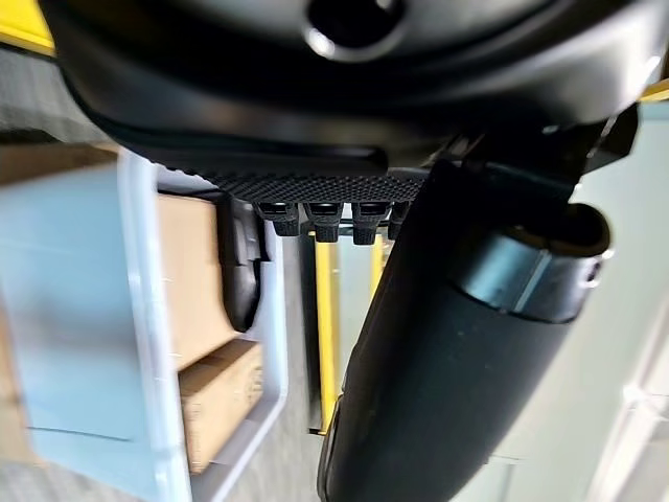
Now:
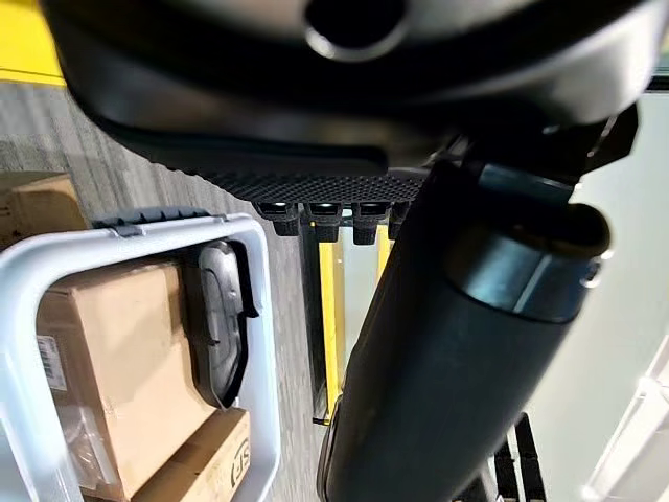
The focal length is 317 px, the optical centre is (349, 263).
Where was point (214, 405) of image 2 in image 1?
[236, 326]
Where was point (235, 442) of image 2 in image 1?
[250, 363]
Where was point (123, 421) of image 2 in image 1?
[175, 307]
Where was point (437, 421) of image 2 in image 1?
on the gripper
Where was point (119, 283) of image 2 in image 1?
[180, 204]
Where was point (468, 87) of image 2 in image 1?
on the gripper
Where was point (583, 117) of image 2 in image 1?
on the gripper
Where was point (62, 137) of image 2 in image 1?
hidden
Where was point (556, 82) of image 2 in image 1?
on the gripper
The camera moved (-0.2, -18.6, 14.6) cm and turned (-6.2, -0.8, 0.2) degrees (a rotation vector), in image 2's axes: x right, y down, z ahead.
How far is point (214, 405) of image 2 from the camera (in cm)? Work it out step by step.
Same point in image 1: (236, 326)
Lens distortion: small
With the camera's turn undone = (236, 326) rotated by (6.2, 0.8, -0.2) degrees = (243, 291)
Disparity in y = 291 − 405 = -114 px
Pixels from centre = 291 − 263 = 28 px
Depth = (focal length × move down − pixels from centre × move ahead) / disparity = (317 × (-18.6) − 28 × 14.6) / (-114) = (-5896.2 − 408.8) / (-114) = -6305 / (-114) = 55.3 cm
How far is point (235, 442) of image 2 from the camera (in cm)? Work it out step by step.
Same point in image 1: (250, 363)
Lens distortion: small
With the camera's turn undone = (250, 363) rotated by (6.2, 0.8, -0.2) degrees = (258, 326)
Disparity in y = 326 − 442 = -116 px
Pixels from centre = 326 − 263 = 63 px
Depth = (focal length × move down − pixels from centre × move ahead) / disparity = (317 × (-18.6) − 63 × 14.6) / (-116) = (-5896.2 − 919.8) / (-116) = -6816 / (-116) = 58.8 cm
